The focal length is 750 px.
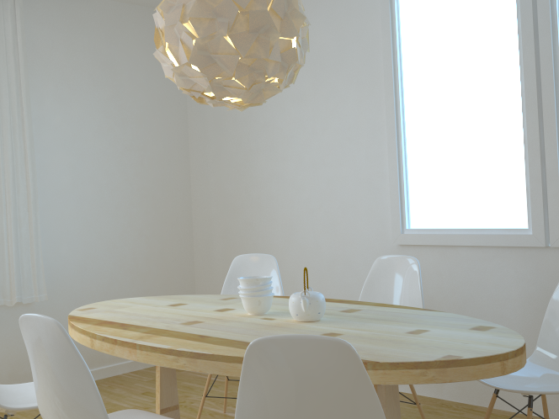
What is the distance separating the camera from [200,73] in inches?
110

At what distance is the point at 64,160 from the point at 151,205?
81 cm

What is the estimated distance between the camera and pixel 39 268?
478 cm

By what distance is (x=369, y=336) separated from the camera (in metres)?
2.63

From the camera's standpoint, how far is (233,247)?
5.55 m

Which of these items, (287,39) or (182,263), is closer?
(287,39)

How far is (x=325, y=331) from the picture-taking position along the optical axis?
2.75m

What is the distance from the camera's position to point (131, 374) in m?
5.29

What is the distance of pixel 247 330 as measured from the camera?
9.26 feet

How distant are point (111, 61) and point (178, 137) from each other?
802 mm

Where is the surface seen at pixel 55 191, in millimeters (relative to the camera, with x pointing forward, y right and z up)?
(4958, -1510, 122)

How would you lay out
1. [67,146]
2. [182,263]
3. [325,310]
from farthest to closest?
[182,263]
[67,146]
[325,310]

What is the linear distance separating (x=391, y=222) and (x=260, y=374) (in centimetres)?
284

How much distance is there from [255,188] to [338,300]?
2.01 meters

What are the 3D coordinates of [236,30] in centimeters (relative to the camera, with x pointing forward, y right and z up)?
(273, -16, 66)

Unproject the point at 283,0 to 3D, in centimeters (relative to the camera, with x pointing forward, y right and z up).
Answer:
(279, 1, 79)

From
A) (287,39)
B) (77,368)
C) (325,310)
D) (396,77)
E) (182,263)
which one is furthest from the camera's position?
(182,263)

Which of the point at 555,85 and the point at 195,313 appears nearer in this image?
the point at 195,313

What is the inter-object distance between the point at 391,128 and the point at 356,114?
0.31 metres

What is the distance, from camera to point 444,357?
2262mm

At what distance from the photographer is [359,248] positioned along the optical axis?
478 cm

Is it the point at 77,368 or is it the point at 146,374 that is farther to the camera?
the point at 146,374

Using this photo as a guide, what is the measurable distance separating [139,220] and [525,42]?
2939 mm
